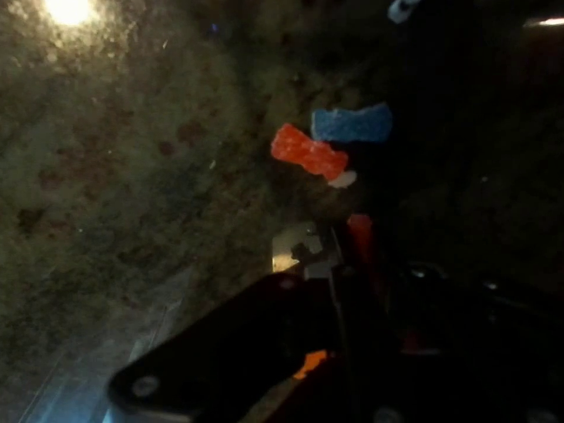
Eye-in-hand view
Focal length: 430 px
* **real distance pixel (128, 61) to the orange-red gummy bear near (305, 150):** 7.0 cm.
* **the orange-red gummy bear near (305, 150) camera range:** 15.9 cm.
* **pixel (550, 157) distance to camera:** 17.0 cm.
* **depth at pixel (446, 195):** 17.4 cm.
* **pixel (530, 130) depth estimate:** 16.6 cm.
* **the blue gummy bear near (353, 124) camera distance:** 15.9 cm.
